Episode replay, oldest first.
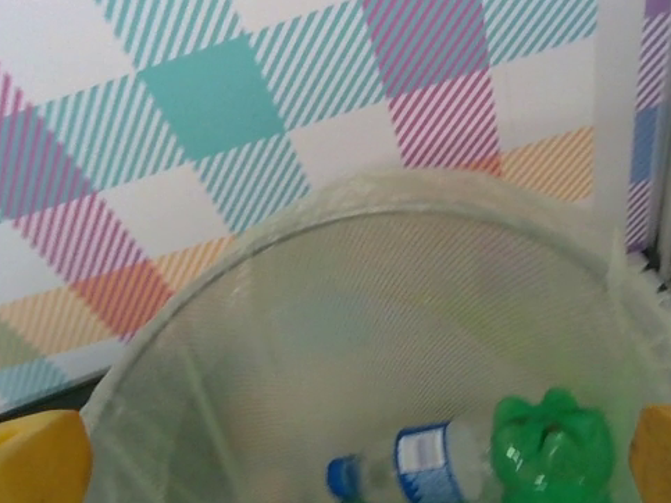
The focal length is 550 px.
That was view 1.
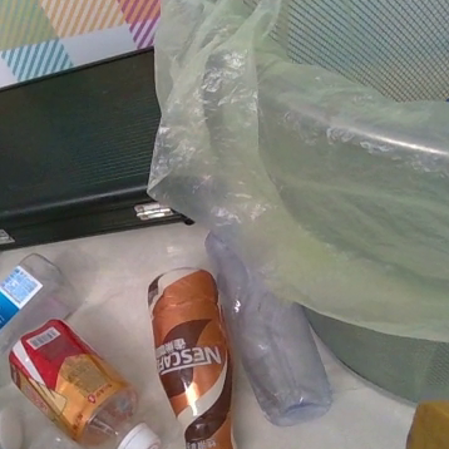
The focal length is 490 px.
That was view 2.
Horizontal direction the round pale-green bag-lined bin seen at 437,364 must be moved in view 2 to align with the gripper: left.
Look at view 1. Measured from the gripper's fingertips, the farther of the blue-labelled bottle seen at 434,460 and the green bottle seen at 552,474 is the blue-labelled bottle.
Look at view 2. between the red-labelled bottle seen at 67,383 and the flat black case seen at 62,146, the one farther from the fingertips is the flat black case.
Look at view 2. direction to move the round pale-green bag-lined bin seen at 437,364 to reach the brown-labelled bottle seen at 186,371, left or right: left
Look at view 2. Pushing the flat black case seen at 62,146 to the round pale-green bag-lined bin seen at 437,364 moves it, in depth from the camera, closer
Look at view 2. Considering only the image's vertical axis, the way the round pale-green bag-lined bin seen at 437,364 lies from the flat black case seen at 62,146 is down.
